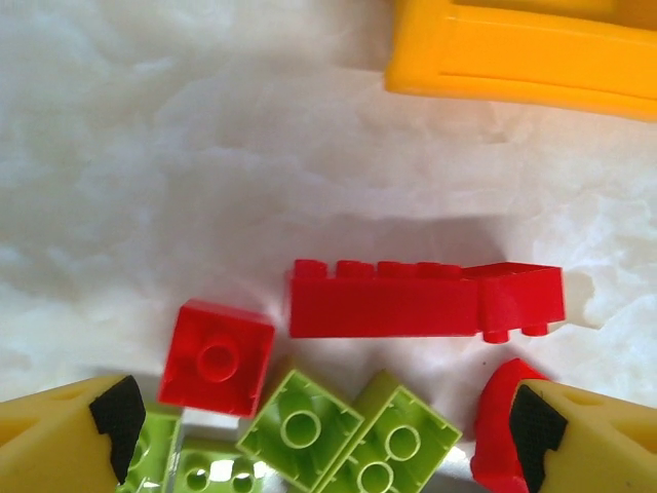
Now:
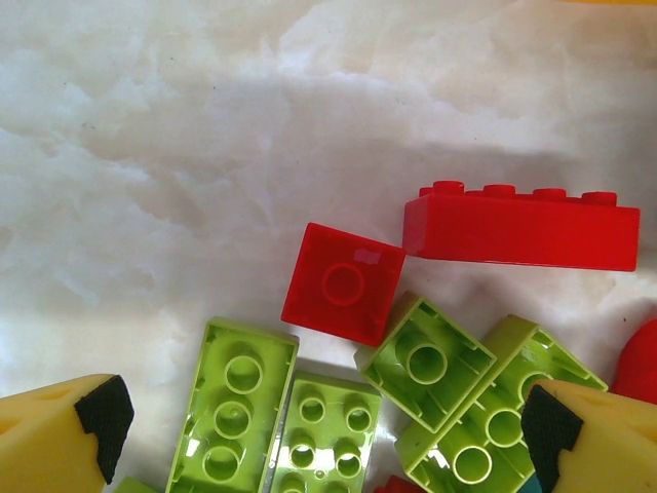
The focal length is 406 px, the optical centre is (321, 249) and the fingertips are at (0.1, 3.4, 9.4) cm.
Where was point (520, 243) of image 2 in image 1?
[377, 318]
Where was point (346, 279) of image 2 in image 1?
[220, 357]
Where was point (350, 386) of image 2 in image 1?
[234, 450]
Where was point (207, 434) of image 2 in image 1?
out of view
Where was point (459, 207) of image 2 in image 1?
[321, 289]
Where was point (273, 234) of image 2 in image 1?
[156, 306]
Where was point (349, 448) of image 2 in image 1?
out of view
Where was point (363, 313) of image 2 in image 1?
[239, 388]
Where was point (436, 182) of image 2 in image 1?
[302, 262]
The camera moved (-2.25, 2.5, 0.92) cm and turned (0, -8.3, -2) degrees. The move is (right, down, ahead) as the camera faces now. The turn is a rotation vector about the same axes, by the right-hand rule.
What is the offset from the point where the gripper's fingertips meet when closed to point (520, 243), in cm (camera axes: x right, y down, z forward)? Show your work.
In image 1: (377, 318)
Lens distortion: small
Corrected for the turn = (377, 318) rotated by (0, 8.3, 2) degrees = (436, 323)
Parallax in x = 436 − 520 = -84 px
Pixels from centre = 436 − 321 = 115 px
Depth = (focal length × move right − pixels from centre × move ahead) ÷ parallax = (406 × (-2.25) − 115 × 0.92) ÷ (-84) = (-913.5 − 105.8) ÷ (-84) = -1019.3 ÷ (-84) = 12.1 cm
Right of the camera = (x − centre x) × depth ÷ focal length = (520 − 321) × 12.1 ÷ 406 = 5.9 cm
Down from the camera = (y − centre y) × depth ÷ focal length = (243 − 249) × 12.1 ÷ 406 = -0.2 cm
Offset = (right, down, depth) − fingertips = (5.9, -0.2, 12.1) − (0.1, 3.4, 9.4) = (5.8, -3.6, 2.7) cm
Between the fingers? no
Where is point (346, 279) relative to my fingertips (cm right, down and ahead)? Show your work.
In image 1: (220, 357)
Lens distortion: small
Corrected for the turn = (220, 357) rotated by (0, 8.3, 2) degrees = (277, 352)
Parallax in y = 352 − 279 = 73 px
Pixels from centre = 352 − 249 = 103 px
Depth = (focal length × move down − pixels from centre × move ahead) ÷ parallax = (406 × 2.5 − 103 × 0.92) ÷ 73 = (1015 − 94.76) ÷ 73 = 920.24 ÷ 73 = 12.6 cm
Right of the camera = (x − centre x) × depth ÷ focal length = (346 − 321) × 12.6 ÷ 406 = 0.8 cm
Down from the camera = (y − centre y) × depth ÷ focal length = (279 − 249) × 12.6 ÷ 406 = 0.9 cm
Offset = (right, down, depth) − fingertips = (0.8, 0.9, 12.6) − (0.1, 3.4, 9.4) = (0.7, -2.5, 3.2) cm
Between the fingers? no
